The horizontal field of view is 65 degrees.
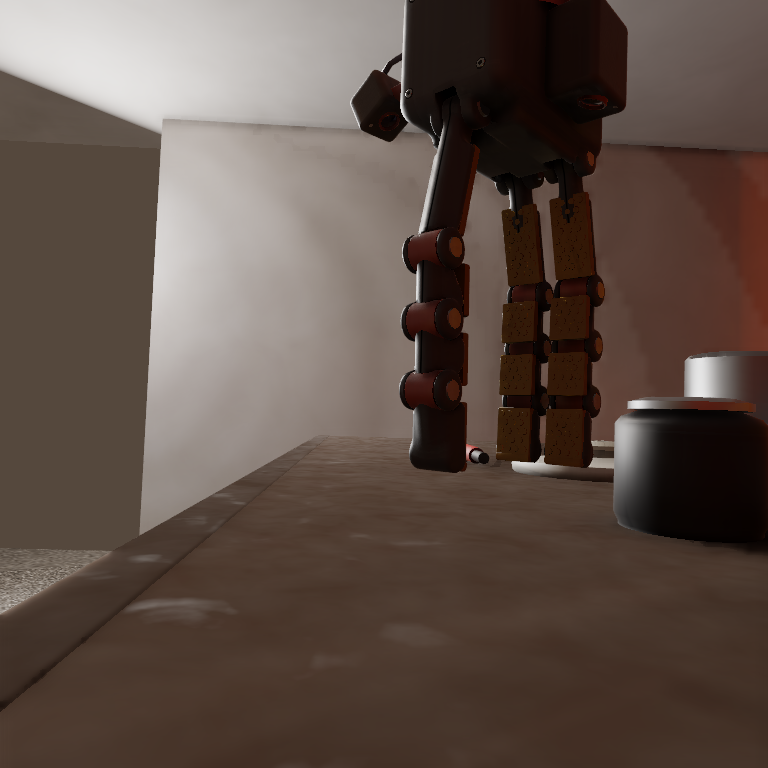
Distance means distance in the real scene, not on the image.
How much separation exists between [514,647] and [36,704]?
12.6cm

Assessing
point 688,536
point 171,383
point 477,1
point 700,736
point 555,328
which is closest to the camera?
point 700,736

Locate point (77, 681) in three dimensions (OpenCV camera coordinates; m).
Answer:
(-0.075, 0.073, 0.149)

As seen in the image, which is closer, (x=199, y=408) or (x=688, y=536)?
(x=688, y=536)

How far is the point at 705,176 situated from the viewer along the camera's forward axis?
241.3 centimetres

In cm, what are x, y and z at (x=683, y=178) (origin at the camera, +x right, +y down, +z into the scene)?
(119.1, -81.7, 240.9)

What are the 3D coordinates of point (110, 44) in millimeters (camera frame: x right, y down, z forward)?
(-841, -1044, 1862)

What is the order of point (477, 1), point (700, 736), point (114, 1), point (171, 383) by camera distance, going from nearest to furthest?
point (700, 736)
point (477, 1)
point (114, 1)
point (171, 383)

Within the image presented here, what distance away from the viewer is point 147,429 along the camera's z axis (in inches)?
89.47

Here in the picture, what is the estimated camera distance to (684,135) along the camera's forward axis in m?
2.313

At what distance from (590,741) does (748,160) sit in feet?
9.398

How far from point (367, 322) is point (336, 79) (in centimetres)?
84.2

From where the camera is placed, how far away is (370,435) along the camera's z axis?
230.7cm

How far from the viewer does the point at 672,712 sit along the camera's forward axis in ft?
0.474

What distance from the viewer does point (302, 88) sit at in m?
2.076

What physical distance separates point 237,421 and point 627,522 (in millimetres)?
2026

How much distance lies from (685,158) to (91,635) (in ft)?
9.042

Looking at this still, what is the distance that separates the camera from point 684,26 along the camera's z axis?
1.679m

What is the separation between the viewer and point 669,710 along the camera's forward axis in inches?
5.72

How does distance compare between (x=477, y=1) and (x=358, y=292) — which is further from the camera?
(x=358, y=292)

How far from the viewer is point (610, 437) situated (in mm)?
2347

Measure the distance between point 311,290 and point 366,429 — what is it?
573 millimetres

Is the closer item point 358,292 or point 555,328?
point 555,328
